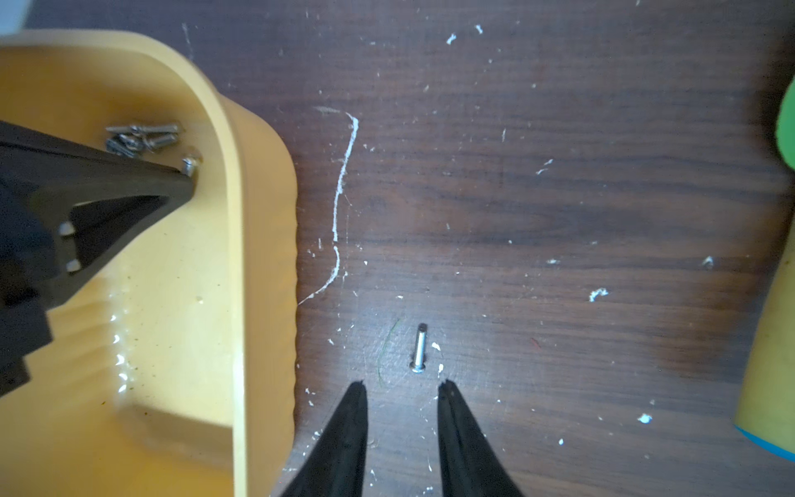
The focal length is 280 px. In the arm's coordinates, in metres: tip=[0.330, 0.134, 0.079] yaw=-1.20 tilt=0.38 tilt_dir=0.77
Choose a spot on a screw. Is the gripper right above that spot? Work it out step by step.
Screw: pixel (417, 366)
Going straight down, the gripper lands at: (416, 319)
Error right in the picture: about 0.001 m
Error up in the picture: about -0.027 m
Picture right, in the arm's axes = (cos(yaw), sin(yaw)) = (cos(-1.20), sin(-1.20)) = (0.362, -0.932)
Picture up, in the arm's axes = (-sin(yaw), cos(yaw)) = (0.932, 0.362)
Move = error right * picture right + error up * picture up = 0.001 * (0.362, -0.932) + (-0.027) * (0.932, 0.362) = (-0.025, -0.011) m
Goal = tip + move = (0.330, 0.134) + (-0.025, -0.011) = (0.305, 0.123) m
Length of the move = sqrt((-0.025)^2 + (-0.011)^2) = 0.027 m
Lined up (within 0.02 m)? 0.027 >= 0.02, so no
